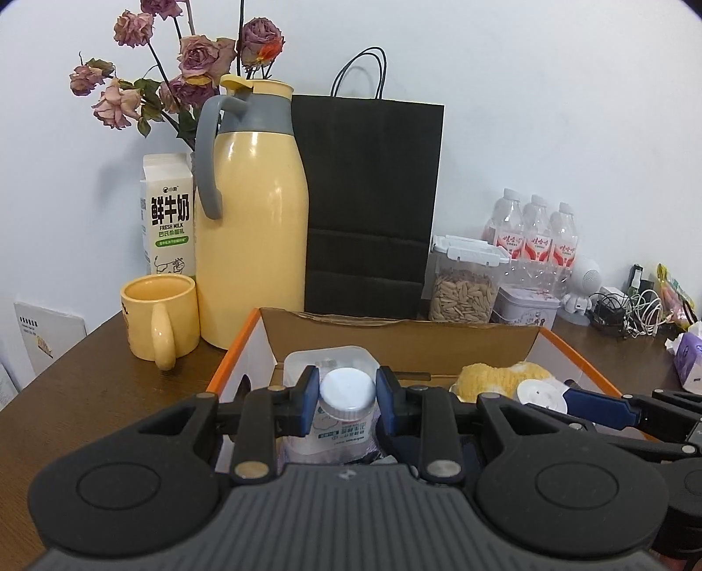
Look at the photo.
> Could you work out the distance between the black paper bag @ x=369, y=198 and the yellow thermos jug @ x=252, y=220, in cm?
It's about 19.1cm.
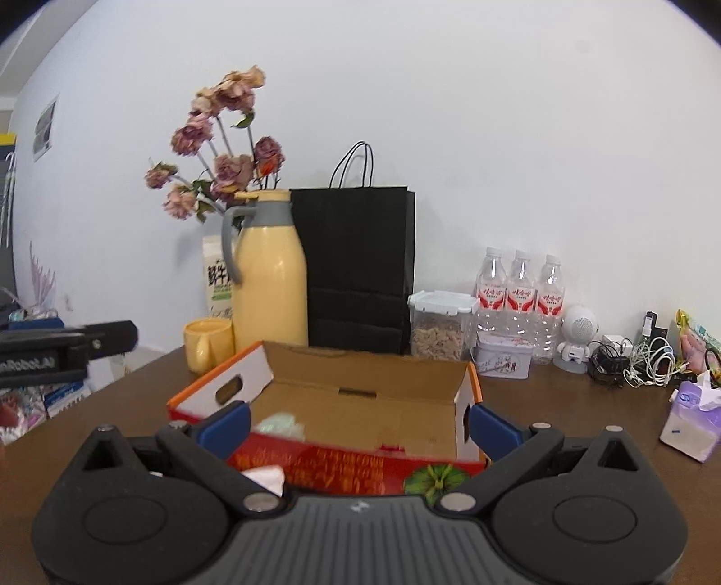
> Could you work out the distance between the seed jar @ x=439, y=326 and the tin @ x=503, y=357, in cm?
It's about 13.2cm.
